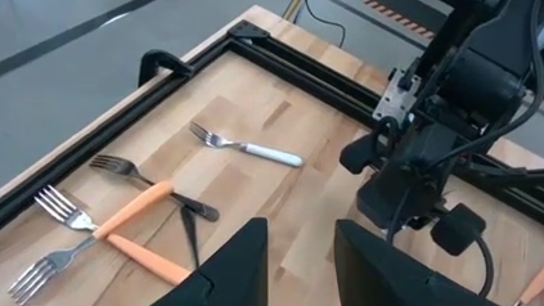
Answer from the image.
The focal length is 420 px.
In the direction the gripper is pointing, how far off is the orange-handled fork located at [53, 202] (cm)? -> 32.8 centimeters
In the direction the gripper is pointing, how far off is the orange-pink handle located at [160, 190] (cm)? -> 36.5 centimeters
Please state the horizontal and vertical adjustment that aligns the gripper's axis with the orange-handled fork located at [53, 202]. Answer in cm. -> left: 25.0 centimeters, down: 14.6 centimeters
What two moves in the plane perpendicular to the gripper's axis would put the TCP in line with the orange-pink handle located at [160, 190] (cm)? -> left: 13.8 centimeters, down: 14.7 centimeters
